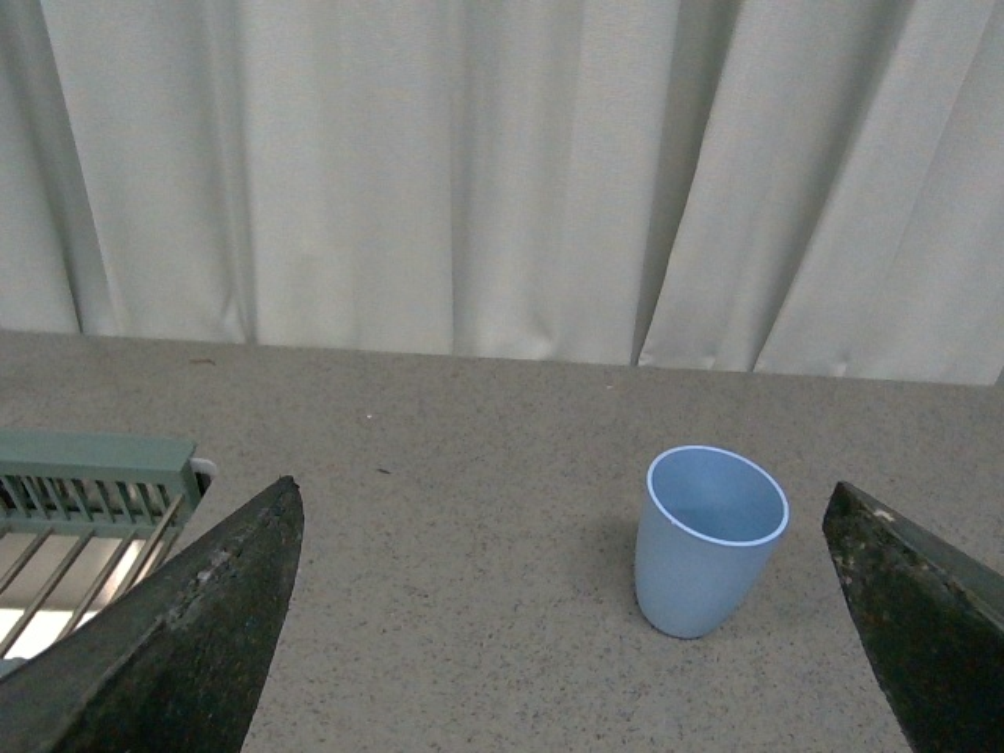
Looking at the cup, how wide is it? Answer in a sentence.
The physical width of the cup comes out to 75 mm.
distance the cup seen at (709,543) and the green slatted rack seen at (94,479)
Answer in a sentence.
The 3D distance between the cup and the green slatted rack comes to 460 mm.
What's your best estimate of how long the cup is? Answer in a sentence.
A ruler laid along the cup would read about 117 mm.
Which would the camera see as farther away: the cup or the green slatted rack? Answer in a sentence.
Of the cup and the green slatted rack, the one with the larger depth is the green slatted rack.
